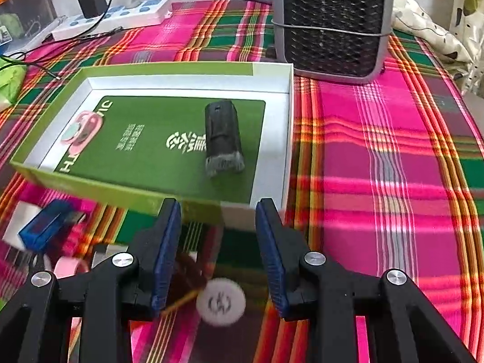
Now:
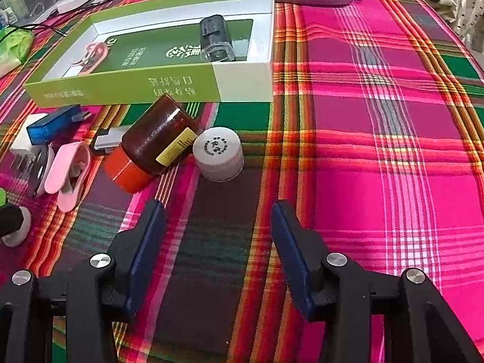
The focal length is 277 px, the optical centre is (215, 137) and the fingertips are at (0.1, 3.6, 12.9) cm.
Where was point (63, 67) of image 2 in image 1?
[53, 133]
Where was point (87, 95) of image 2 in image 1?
[78, 192]
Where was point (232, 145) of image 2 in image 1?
[236, 304]
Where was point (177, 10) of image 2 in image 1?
[181, 78]
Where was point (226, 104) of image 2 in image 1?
[230, 230]
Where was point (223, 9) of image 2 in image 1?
[233, 84]
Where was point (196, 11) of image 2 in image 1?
[202, 81]
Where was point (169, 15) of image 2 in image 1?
[171, 82]
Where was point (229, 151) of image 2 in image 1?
[233, 312]
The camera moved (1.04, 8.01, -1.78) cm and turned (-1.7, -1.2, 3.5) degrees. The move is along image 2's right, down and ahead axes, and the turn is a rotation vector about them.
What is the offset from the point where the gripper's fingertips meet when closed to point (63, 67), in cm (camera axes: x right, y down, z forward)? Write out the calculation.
Match in image 1: (53, 133)
Lens distortion: too large to triangulate
Depth ≈ 28.2 cm
Right of the camera ≈ -17.9 cm
Down from the camera ≈ -8.2 cm
From the fingertips = (right, down, depth) − fingertips = (-17.9, -8.2, 28.2) − (0.1, 3.6, 12.9) = (-18.0, -11.8, 15.3) cm
Is that point where the fingertips would close? no
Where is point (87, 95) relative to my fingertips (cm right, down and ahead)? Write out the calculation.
Match in image 1: (78, 192)
Lens distortion: too large to triangulate
Depth ≈ 21.9 cm
Right of the camera ≈ -11.1 cm
Down from the camera ≈ -3.7 cm
From the fingertips = (right, down, depth) − fingertips = (-11.1, -3.7, 21.9) − (0.1, 3.6, 12.9) = (-11.2, -7.3, 9.0) cm
Is that point where the fingertips would close? no
